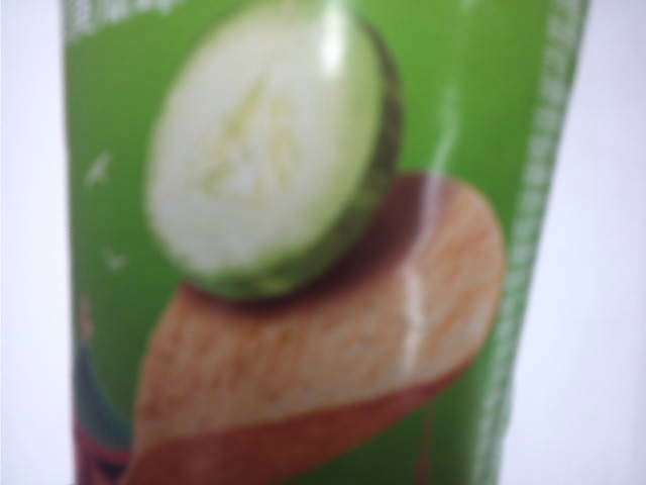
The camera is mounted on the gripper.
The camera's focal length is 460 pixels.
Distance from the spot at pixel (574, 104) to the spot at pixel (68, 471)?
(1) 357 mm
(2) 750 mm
1

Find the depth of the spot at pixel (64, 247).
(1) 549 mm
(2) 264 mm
2

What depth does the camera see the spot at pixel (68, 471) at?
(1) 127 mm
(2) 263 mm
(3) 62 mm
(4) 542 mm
2

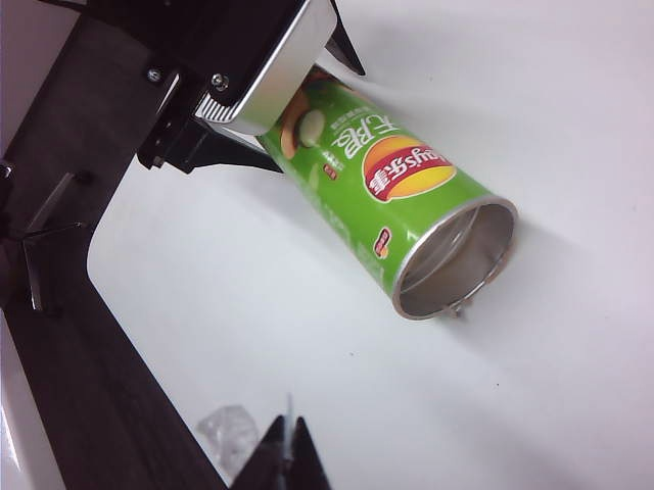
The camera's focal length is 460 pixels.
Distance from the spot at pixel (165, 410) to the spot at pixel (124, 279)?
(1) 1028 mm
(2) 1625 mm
1

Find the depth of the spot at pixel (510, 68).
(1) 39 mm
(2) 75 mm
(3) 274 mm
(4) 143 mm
3

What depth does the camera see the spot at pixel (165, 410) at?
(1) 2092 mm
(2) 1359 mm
2

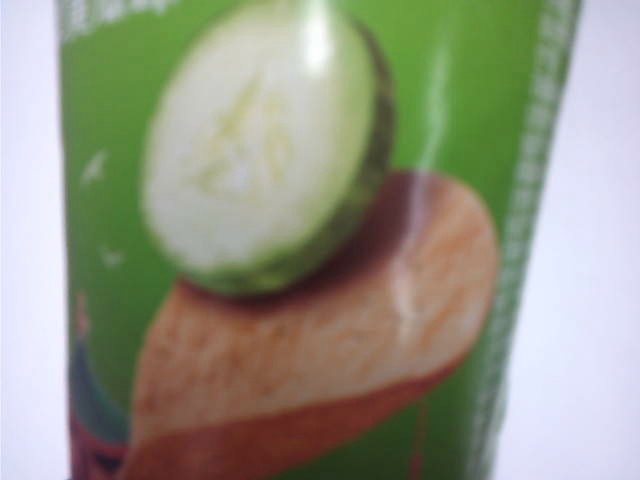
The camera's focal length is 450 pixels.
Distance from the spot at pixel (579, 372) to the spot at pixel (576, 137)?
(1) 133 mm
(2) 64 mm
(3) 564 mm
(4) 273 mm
1

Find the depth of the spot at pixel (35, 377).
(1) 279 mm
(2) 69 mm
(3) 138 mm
1

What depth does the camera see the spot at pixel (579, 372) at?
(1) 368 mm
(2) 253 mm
2

